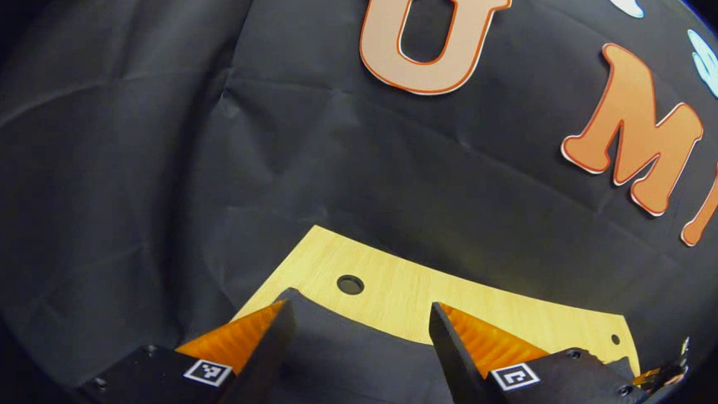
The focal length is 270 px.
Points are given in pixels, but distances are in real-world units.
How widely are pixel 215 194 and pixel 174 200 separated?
0.131 meters

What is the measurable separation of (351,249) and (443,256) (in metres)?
0.229

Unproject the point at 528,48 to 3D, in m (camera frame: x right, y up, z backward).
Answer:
(0.295, 0.303, -0.322)

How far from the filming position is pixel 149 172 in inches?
18.32

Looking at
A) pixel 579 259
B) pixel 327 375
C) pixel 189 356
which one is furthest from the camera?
pixel 579 259

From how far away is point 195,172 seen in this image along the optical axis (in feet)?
2.037

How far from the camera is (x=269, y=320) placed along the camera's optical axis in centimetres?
12.5

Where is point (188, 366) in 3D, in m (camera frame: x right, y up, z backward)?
(-0.064, -0.070, -0.066)

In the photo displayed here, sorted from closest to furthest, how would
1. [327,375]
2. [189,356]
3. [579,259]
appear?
[189,356]
[327,375]
[579,259]

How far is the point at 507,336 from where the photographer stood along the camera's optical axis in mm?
99

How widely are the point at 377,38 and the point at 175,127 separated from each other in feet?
1.609

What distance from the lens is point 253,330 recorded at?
0.113 meters

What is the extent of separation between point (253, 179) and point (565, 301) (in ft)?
3.241

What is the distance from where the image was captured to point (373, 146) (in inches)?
21.89

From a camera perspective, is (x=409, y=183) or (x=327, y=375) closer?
(x=327, y=375)

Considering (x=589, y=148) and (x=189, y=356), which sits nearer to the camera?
(x=189, y=356)

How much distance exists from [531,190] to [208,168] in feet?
2.557

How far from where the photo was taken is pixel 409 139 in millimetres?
512

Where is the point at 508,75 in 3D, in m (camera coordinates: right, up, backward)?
(0.262, 0.251, -0.366)

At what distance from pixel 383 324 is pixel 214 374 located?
440 millimetres

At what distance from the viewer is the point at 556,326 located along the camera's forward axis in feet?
1.598

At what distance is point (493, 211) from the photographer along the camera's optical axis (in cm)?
51.1

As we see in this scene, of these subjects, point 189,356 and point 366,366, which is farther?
point 366,366
